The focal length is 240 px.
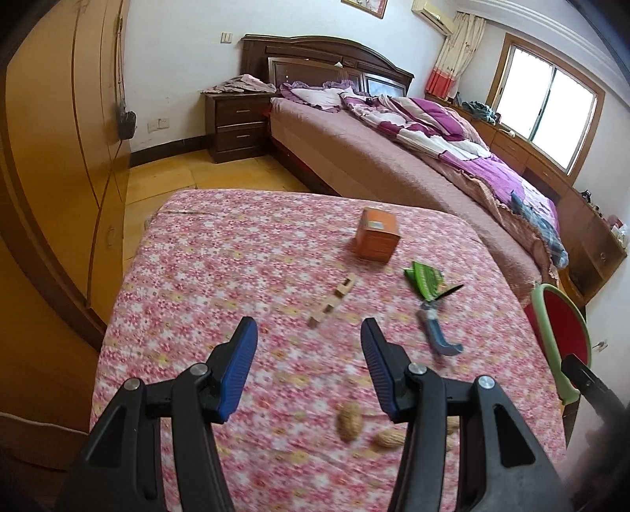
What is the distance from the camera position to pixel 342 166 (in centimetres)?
111.2

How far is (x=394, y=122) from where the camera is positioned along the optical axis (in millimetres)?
1283

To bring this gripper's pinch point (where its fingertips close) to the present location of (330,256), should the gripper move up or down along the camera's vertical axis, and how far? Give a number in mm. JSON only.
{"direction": "up", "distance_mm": 39}

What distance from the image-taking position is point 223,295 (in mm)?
233

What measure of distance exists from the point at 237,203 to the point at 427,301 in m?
0.290

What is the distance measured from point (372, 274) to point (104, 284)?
728mm

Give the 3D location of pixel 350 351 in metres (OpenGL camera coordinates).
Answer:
(0.036, -0.086, -0.214)

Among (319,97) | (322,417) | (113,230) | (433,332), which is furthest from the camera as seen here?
(319,97)

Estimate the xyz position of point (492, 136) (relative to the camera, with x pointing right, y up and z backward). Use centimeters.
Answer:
(222.3, 152.7, -207.4)

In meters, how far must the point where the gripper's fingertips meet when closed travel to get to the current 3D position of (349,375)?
0.100

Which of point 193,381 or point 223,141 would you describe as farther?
point 223,141

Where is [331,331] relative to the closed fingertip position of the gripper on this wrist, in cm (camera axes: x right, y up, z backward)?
(1.9, -3.3, -9.6)

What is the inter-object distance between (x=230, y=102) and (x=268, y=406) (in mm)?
1708

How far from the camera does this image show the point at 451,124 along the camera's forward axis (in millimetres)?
1309

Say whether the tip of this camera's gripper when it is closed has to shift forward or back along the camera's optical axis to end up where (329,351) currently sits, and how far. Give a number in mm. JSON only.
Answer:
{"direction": "forward", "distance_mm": 80}

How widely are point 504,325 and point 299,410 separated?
12.02 inches

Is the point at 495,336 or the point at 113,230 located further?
the point at 113,230

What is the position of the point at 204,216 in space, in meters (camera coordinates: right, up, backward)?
(-0.150, 0.062, -0.309)

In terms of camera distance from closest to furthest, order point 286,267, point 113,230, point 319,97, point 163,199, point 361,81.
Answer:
point 286,267 → point 113,230 → point 163,199 → point 319,97 → point 361,81

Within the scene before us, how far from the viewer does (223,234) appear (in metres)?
0.292

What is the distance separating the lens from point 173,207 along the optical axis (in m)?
0.311

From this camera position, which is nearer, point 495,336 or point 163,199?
point 495,336

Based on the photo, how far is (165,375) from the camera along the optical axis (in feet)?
0.536

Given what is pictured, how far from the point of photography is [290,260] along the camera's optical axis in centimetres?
28.1

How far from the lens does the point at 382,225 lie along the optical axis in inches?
10.76

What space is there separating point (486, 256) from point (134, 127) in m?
1.729
